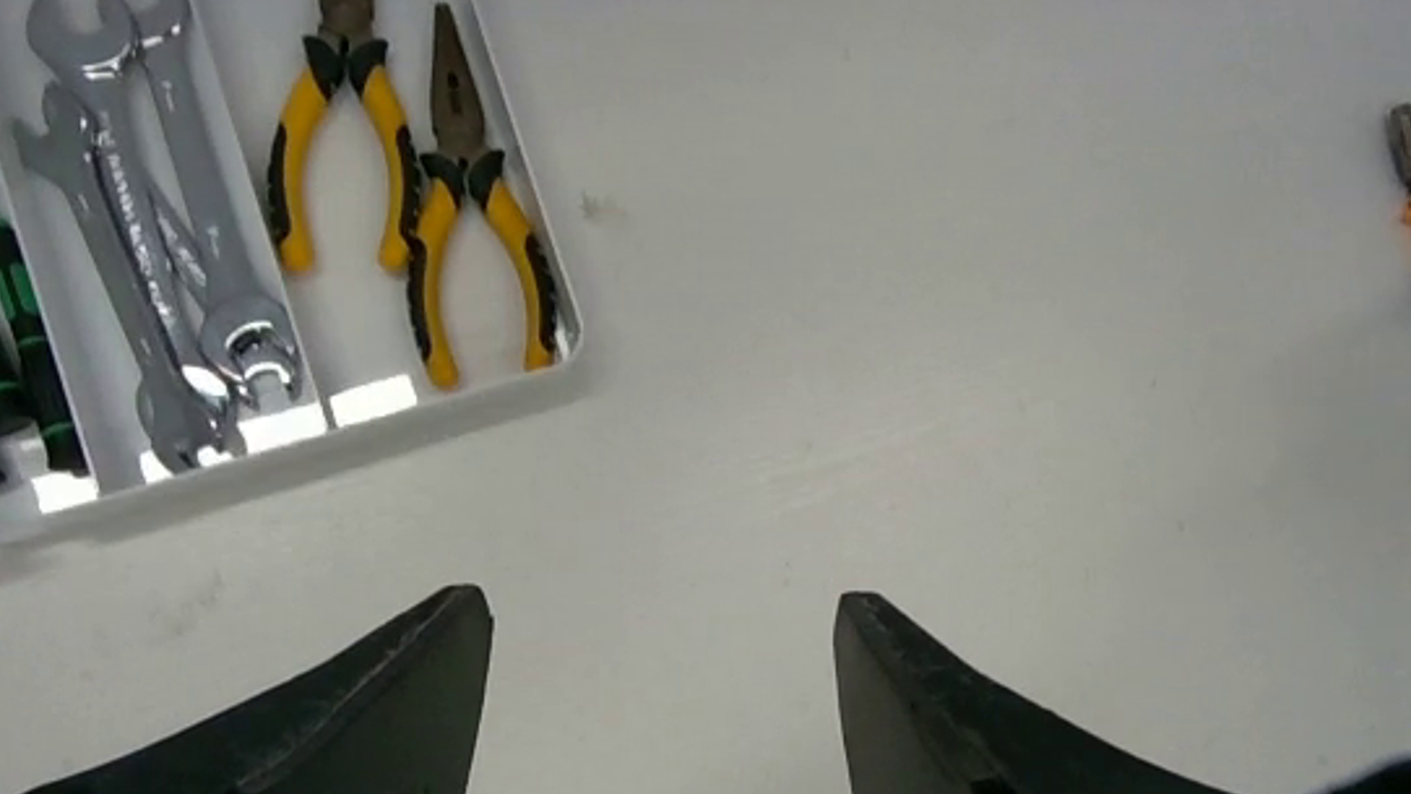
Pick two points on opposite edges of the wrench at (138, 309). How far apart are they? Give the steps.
Actual size ≈ 15.0 cm
Edges: (41, 94), (202, 450)
Size in the image = sqrt((202 - 41)^2 + (450 - 94)^2) = 391 px
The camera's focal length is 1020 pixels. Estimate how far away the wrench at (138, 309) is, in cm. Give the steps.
Distance = focal length * actual size / size in the image = 1020 * 15.0 / 391 = 39.1 cm
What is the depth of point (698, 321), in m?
0.435
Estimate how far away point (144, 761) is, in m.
0.084
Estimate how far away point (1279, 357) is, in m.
0.490
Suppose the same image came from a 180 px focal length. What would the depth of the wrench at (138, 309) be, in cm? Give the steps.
Distance = focal length * actual size / size in the image = 180 * 15.0 / 391 = 6.9 cm
